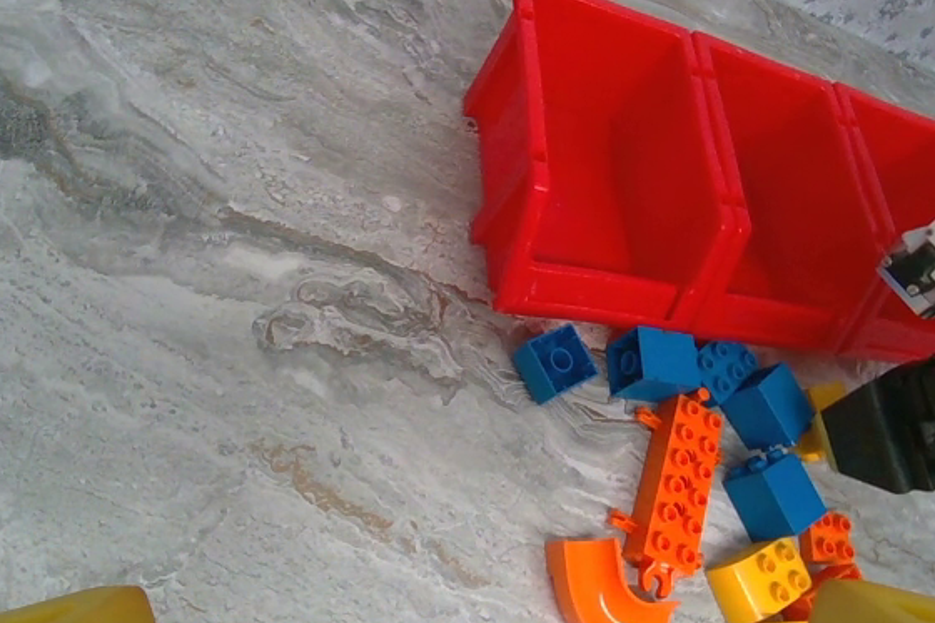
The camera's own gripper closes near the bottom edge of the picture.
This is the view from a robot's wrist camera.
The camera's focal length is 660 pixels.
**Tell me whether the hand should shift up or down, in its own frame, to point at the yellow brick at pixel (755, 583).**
Down

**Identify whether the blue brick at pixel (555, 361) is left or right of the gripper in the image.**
Right

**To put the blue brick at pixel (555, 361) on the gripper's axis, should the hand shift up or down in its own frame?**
Down

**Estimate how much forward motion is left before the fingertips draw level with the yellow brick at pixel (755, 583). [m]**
0.197 m

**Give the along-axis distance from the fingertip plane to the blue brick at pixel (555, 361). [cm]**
25.2 cm

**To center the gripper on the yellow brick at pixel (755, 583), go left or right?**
Right

